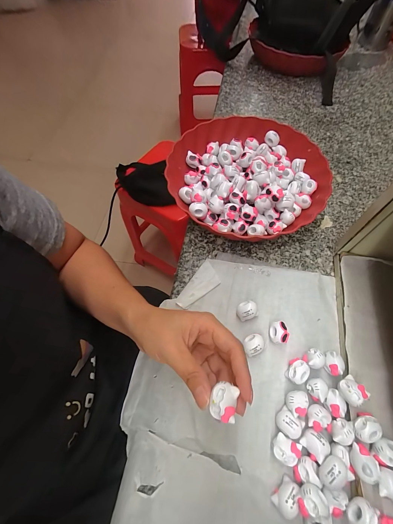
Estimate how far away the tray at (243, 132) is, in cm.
36.5
